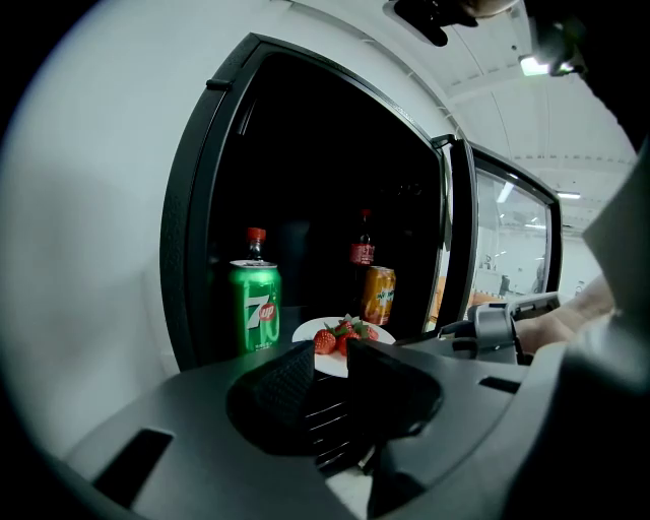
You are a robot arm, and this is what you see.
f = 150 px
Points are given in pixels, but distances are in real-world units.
What distance is there between the spot at pixel (196, 244) and the spot at pixel (200, 303)?
Roughly 4.2 centimetres
Which has the larger distance to the camera, the spot at pixel (447, 262) or the spot at pixel (213, 186)?
The spot at pixel (447, 262)
Where along the depth axis is the spot at pixel (196, 244), counting from the camera?
Roughly 8.4 centimetres
